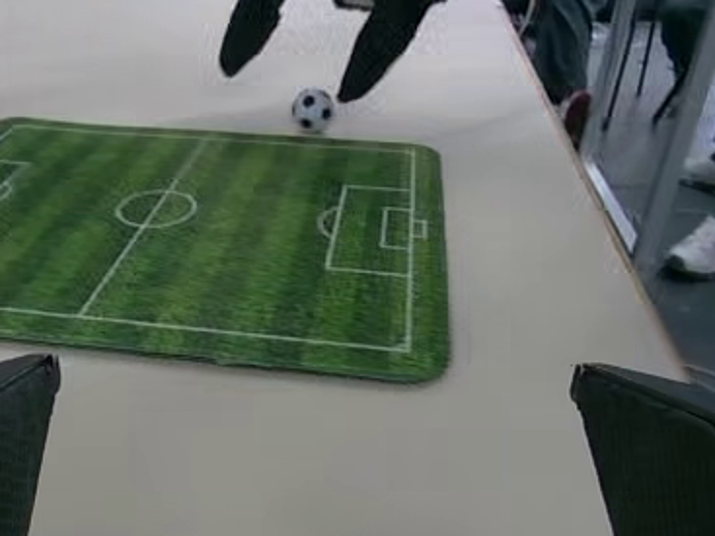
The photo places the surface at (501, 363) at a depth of 23.0 cm.
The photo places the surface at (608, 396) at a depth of 9.8 cm.
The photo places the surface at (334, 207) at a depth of 31.7 cm.
